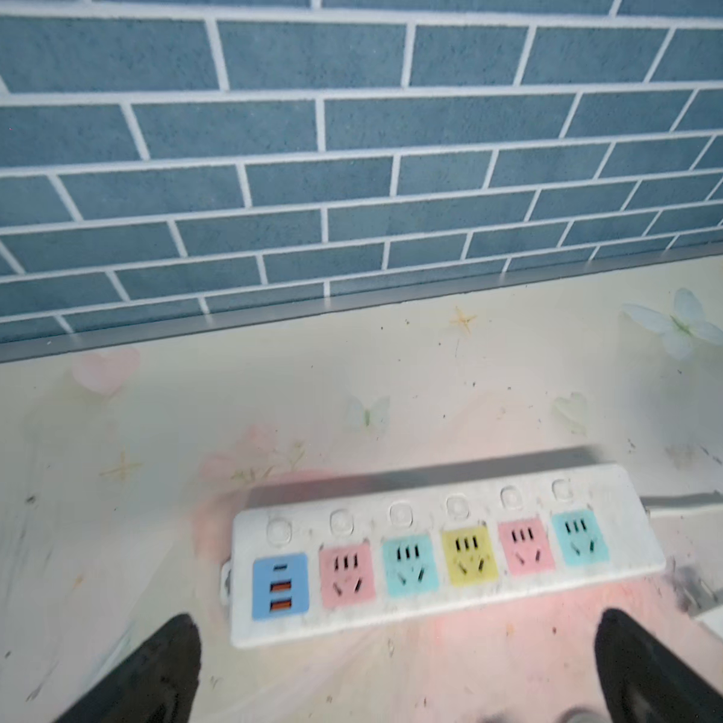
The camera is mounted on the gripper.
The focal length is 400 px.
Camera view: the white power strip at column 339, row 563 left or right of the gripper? Left
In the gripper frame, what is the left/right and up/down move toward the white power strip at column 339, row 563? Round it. 1 in to the left and 5 in down
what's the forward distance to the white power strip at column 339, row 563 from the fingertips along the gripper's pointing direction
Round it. Roughly 5 in
